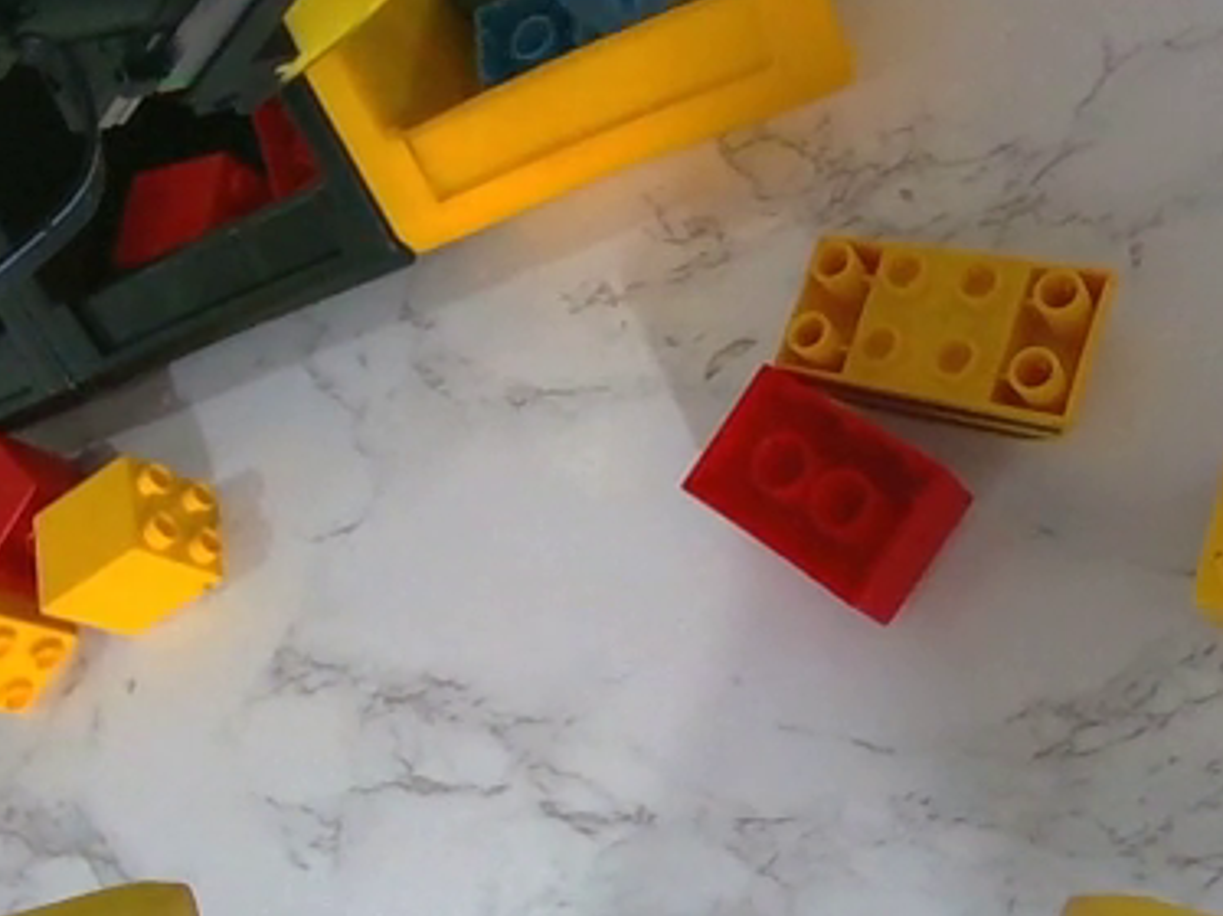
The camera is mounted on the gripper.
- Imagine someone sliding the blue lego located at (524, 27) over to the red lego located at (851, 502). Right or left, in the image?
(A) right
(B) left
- (A)
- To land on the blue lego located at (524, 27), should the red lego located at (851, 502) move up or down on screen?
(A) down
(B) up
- (B)
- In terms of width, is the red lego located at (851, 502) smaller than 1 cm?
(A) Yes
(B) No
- (B)
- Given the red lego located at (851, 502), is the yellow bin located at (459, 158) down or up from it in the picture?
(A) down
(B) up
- (B)
